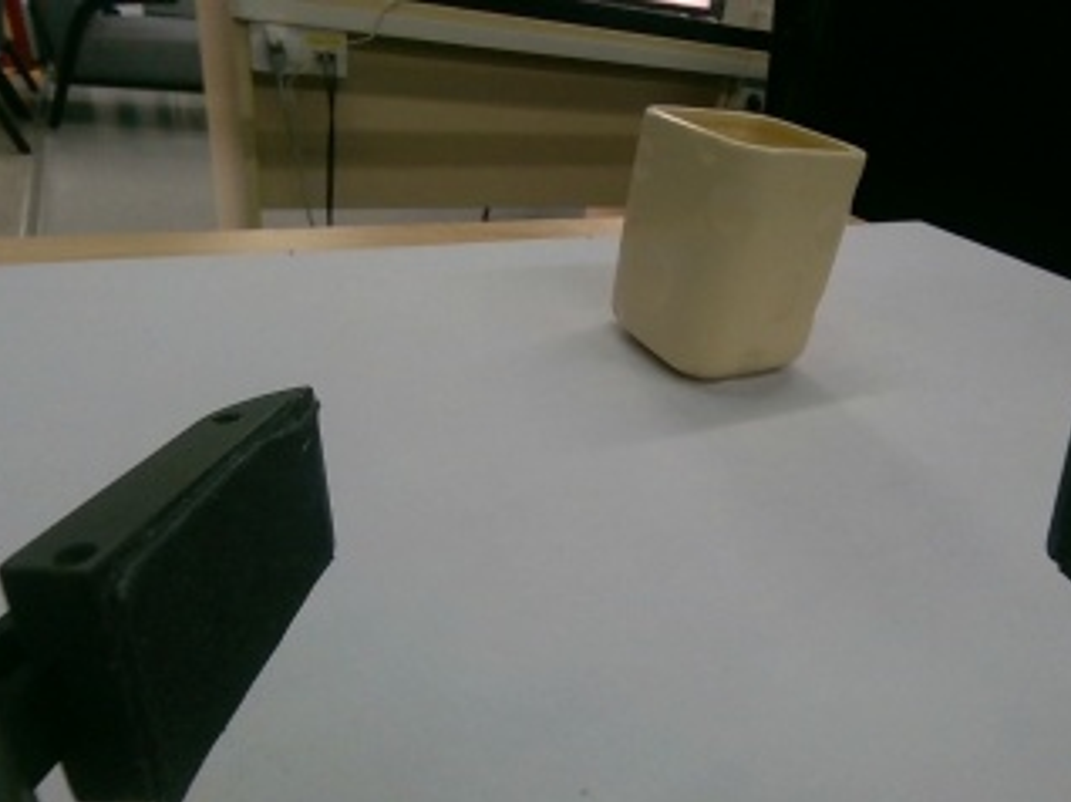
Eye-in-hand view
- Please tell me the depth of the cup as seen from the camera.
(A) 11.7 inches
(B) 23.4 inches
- (A) 11.7 inches
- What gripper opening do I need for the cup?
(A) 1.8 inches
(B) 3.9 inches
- (B) 3.9 inches
